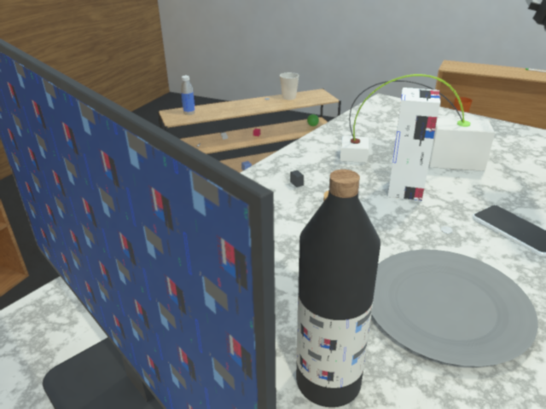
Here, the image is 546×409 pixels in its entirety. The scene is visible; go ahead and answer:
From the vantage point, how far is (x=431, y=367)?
651 millimetres

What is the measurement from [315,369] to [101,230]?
30.6 centimetres

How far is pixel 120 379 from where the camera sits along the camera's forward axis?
62.8 centimetres

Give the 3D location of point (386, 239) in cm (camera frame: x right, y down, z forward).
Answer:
(21.7, 6.6, 90.3)

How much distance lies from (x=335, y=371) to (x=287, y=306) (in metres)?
0.201

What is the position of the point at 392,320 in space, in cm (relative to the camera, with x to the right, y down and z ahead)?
(18.0, 17.5, 71.0)

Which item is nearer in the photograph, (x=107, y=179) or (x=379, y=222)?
(x=107, y=179)

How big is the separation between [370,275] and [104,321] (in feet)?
1.045

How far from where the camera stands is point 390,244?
889mm

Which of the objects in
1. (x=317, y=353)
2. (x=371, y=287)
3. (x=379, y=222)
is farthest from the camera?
(x=379, y=222)

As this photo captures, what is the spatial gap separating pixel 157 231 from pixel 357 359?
343 millimetres

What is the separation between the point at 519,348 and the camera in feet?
2.165

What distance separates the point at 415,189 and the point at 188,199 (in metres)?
0.817

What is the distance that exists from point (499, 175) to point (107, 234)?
3.193 feet

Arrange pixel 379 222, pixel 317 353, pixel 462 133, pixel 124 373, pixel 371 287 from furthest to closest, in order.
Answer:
pixel 462 133
pixel 379 222
pixel 124 373
pixel 317 353
pixel 371 287

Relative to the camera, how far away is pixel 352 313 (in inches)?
20.31

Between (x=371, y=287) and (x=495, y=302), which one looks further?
(x=495, y=302)

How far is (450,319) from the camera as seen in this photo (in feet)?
2.367

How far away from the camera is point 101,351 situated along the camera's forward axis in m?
0.669

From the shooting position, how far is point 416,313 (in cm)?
73.3

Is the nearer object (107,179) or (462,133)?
(107,179)

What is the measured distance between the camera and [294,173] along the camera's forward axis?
42.12 inches

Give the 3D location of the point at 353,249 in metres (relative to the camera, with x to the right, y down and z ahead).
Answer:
(0.081, 0.045, 0.477)
